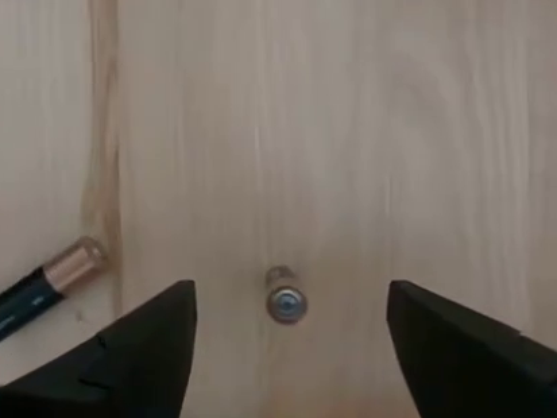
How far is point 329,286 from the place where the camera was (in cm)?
14.8

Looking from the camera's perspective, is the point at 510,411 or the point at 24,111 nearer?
the point at 510,411

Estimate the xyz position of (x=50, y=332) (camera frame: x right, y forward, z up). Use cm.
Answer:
(-7.9, 14.5, -4.3)

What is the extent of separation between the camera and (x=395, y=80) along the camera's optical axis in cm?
14.9

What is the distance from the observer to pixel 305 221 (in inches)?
5.82

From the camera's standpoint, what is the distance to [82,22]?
14.7 centimetres

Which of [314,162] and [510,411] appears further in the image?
[314,162]

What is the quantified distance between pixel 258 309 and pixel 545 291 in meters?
0.097

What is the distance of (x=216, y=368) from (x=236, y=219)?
52mm

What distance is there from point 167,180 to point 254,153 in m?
0.031

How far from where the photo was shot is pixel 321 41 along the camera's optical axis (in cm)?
14.9

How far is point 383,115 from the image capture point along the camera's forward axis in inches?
5.87

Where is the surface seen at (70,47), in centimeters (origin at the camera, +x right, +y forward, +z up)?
(-7.1, 14.7, 5.5)

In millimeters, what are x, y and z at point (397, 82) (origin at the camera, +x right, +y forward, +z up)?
(40, 149, 42)

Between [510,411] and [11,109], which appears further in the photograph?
[11,109]

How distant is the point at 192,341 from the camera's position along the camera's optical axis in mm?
97

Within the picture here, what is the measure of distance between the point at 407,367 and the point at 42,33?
0.154 metres

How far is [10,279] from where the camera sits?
14.5cm

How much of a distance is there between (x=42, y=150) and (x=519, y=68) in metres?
0.164

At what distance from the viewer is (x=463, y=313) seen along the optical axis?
8.8cm

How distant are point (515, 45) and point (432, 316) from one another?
111 millimetres
